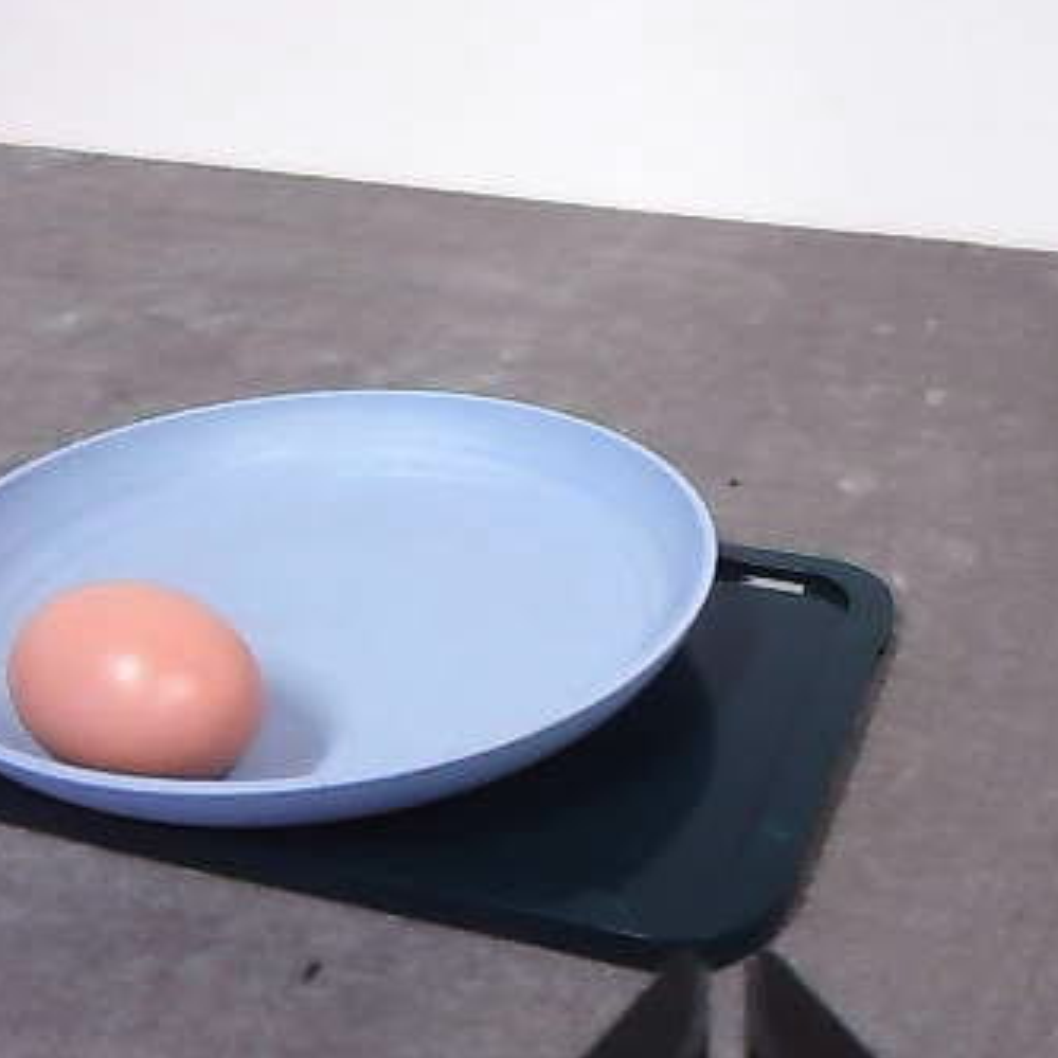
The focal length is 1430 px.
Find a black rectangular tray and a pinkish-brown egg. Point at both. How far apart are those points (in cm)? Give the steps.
Black rectangular tray: at (725, 814), depth ≈ 32.5 cm
Pinkish-brown egg: at (138, 684), depth ≈ 29.6 cm
Offset in the image plane ≈ 12.4 cm
Depth offset = 32.5 − 29.6 = 2.9 cm
Straight-line distance = √(offset in the image plane² + depth offset²) = √(12.4² + 2.9²) = 12.7 cm
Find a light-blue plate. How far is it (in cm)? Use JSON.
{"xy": [474, 557], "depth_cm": 40.4}
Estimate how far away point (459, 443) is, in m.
0.437
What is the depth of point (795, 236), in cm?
70.6
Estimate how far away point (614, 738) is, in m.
0.349
